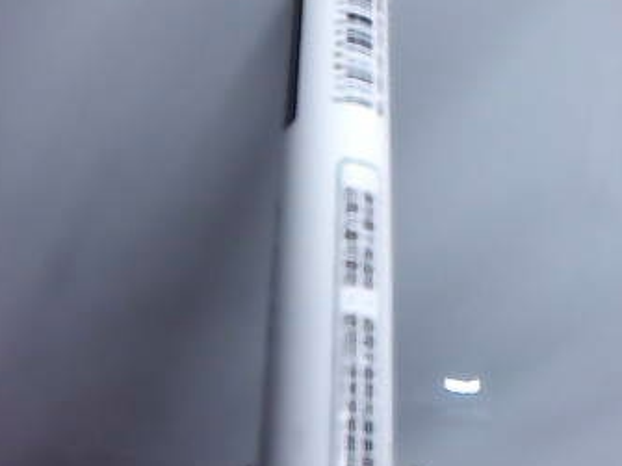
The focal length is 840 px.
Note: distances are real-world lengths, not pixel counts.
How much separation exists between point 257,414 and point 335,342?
0.618ft

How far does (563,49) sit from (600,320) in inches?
3.09

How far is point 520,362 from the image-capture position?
0.737ft

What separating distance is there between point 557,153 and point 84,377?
0.610 ft

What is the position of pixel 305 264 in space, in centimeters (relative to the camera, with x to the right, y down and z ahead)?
(-0.1, 0.4, 10.4)

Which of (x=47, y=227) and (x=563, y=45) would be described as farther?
(x=47, y=227)

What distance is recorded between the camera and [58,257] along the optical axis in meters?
0.25

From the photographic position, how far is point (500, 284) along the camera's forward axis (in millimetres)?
206

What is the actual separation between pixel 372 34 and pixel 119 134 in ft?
0.34

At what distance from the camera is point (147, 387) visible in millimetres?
288

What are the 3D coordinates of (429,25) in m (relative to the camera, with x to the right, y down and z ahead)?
(0.023, -0.041, 0.162)

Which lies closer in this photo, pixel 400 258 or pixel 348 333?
pixel 348 333

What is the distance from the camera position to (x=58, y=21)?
0.19 meters

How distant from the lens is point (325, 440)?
0.09m

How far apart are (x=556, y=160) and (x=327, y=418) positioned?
0.10 m

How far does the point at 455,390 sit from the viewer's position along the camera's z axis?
0.792 ft

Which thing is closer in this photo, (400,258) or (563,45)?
(563,45)

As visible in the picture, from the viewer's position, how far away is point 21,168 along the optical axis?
23.0 cm

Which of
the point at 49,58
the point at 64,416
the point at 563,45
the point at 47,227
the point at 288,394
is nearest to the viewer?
the point at 288,394

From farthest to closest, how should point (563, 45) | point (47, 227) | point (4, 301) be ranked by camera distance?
point (4, 301) > point (47, 227) > point (563, 45)

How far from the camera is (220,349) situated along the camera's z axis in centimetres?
26.1

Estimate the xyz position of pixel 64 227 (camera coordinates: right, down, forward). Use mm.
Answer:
(-67, -2, 242)

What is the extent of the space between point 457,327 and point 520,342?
0.02m
